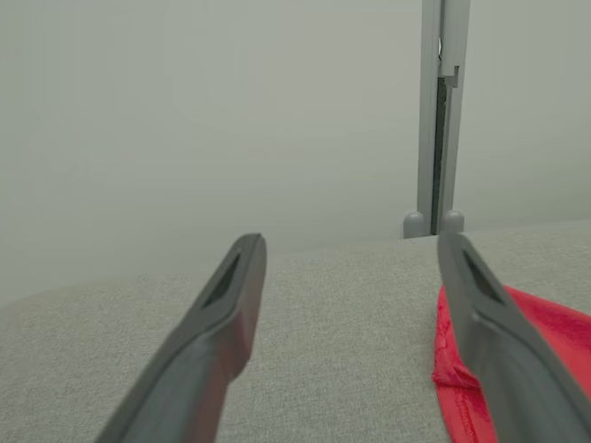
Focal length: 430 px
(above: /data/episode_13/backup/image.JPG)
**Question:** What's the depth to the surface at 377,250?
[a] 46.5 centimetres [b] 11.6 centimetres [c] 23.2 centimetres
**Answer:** [a]

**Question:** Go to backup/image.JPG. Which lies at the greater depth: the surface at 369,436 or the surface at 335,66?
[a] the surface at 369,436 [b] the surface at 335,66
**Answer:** [b]

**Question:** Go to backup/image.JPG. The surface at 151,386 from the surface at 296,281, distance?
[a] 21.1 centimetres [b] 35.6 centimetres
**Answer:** [b]

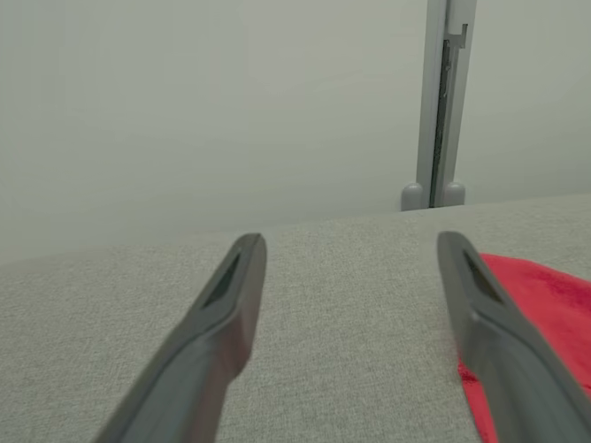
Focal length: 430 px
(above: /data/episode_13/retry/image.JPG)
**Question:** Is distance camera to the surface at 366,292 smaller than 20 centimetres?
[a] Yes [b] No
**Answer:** [b]

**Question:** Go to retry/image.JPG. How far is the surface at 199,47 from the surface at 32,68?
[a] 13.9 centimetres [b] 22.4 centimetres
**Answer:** [b]

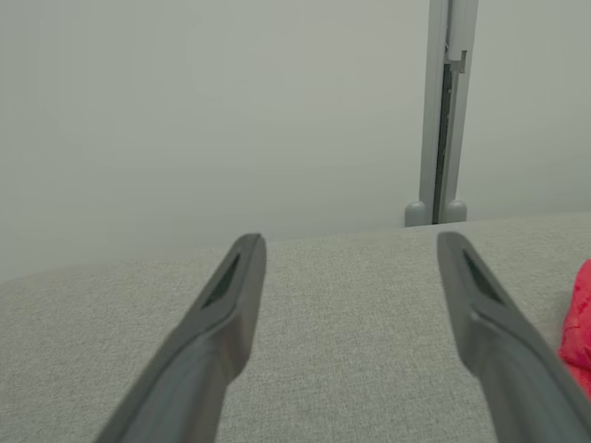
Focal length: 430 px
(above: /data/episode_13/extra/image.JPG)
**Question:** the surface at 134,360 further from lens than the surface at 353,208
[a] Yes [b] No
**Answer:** [b]

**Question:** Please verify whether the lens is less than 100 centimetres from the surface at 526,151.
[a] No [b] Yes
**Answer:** [b]

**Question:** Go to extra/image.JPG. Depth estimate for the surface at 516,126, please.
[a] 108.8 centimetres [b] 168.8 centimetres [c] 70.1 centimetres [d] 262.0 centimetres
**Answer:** [c]

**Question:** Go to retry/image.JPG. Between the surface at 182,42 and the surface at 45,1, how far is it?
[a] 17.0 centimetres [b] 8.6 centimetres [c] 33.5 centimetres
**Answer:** [a]

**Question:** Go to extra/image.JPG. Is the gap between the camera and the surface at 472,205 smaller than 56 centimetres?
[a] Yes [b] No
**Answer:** [b]

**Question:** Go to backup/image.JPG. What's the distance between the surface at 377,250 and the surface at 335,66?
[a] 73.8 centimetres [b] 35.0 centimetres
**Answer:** [b]

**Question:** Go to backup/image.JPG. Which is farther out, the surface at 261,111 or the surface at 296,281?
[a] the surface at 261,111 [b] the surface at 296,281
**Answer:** [a]

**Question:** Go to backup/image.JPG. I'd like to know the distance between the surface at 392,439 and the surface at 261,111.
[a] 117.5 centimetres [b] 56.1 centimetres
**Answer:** [b]

